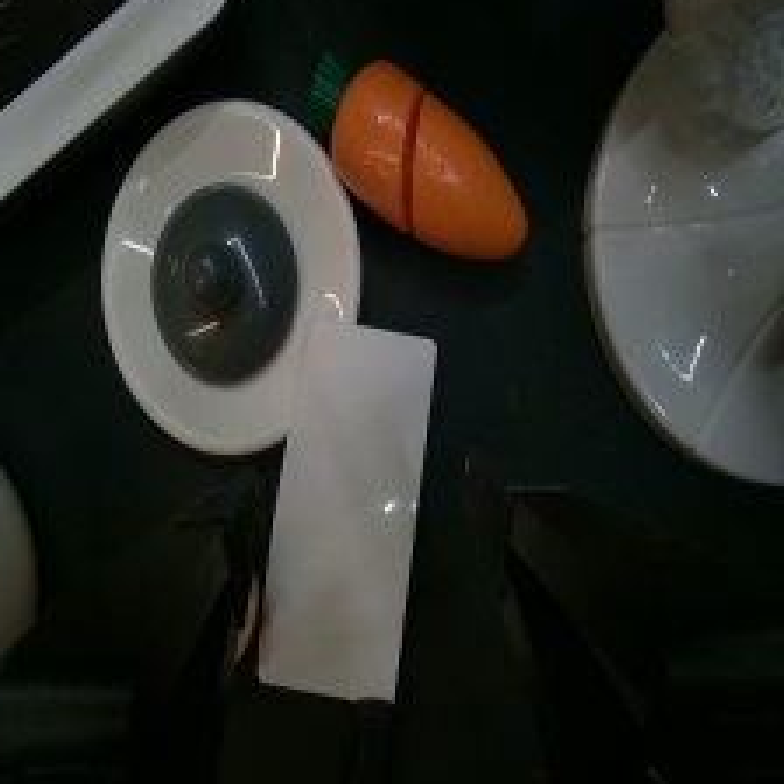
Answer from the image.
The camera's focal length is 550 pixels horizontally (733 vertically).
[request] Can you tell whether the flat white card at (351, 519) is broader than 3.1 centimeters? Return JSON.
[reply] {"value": true}
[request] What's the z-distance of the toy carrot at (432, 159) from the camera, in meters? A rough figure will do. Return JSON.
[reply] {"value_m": 0.19}
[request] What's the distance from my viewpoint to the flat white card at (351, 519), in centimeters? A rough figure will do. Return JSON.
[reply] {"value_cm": 21}
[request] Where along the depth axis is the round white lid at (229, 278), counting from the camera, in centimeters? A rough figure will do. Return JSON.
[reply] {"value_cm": 20}
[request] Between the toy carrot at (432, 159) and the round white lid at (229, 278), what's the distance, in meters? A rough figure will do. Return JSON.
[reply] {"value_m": 0.08}
